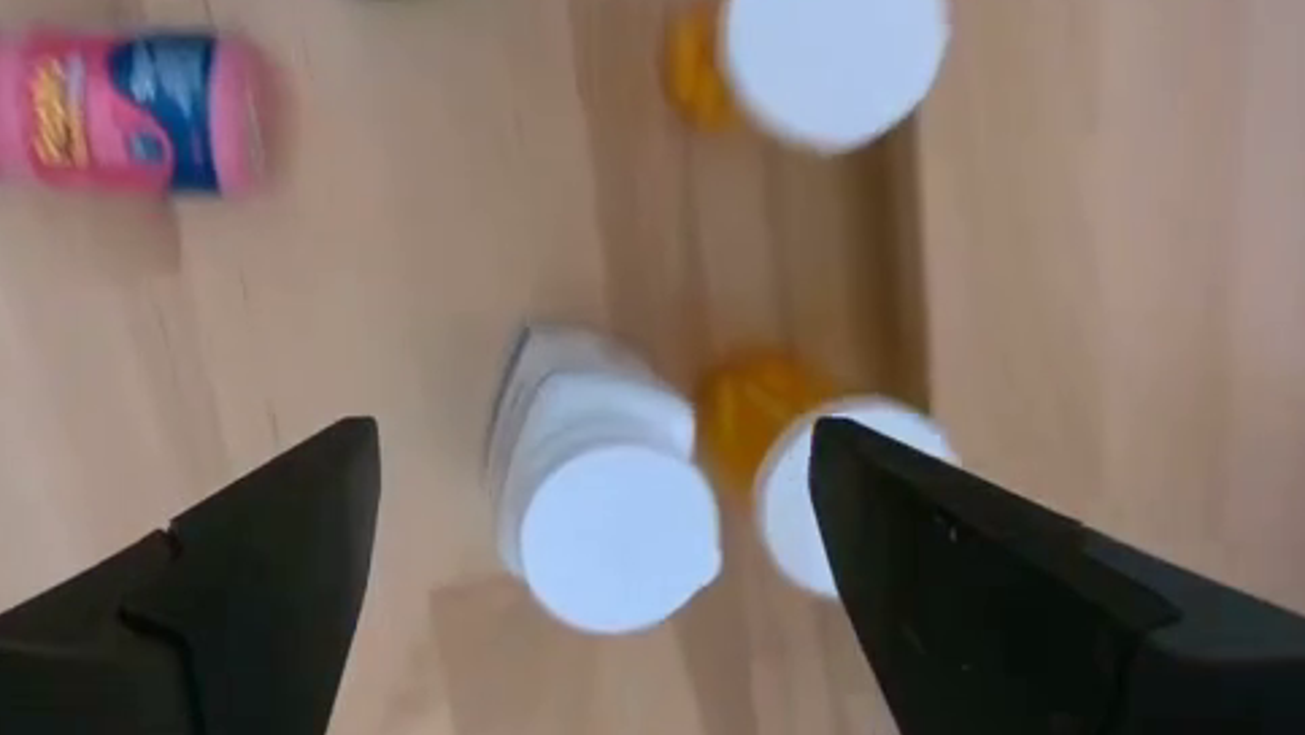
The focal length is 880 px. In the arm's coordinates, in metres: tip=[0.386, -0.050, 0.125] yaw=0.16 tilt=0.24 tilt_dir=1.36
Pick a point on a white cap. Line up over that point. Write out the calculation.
White cap: at (838, 9)
Where the gripper would land: (522, 301)
Gap right in the image ~ 0.055 m
Gap up in the image ~ 0.066 m
Image right, in the arm's axes = (cos(yaw), sin(yaw)) = (cos(0.16), sin(0.16)) = (0.987, 0.159)
Image up, in the arm's axes = (-sin(yaw), cos(yaw)) = (-0.159, 0.987)
Move = gap right * image right + gap up * image up = 0.055 * (0.987, 0.159) + 0.066 * (-0.159, 0.987) = (0.044, 0.074) m
Target = tip + move = (0.386, -0.050) + (0.044, 0.074) = (0.430, 0.024) m
Distance to move = sqrt(0.044**2 + 0.074**2) = 0.086 m
Lined up before moving (within 0.02 m)? 0.086 >= 0.02, so no
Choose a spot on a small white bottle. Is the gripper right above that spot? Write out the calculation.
Small white bottle: at (598, 485)
Where the gripper would land: (522, 301)
Gap right in the image ~ 0.008 m
Gap up in the image ~ -0.022 m
Image right, in the arm's axes = (cos(yaw), sin(yaw)) = (cos(0.16), sin(0.16)) = (0.987, 0.159)
Image up, in the arm's axes = (-sin(yaw), cos(yaw)) = (-0.159, 0.987)
Move = gap right * image right + gap up * image up = 0.008 * (0.987, 0.159) + (-0.022) * (-0.159, 0.987) = (0.011, -0.020) m
Target = tip + move = (0.386, -0.050) + (0.011, -0.020) = (0.397, -0.070) m
Distance to move = sqrt(0.011**2 + (-0.020)**2) = 0.023 m
Lined up (within 0.02 m)? 0.023 >= 0.02, so no
